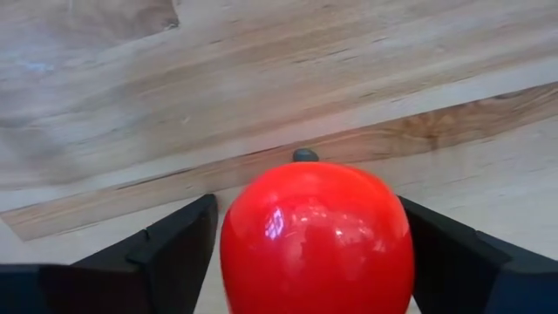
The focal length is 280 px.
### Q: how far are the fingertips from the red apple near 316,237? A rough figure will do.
Approx. 4 centimeters

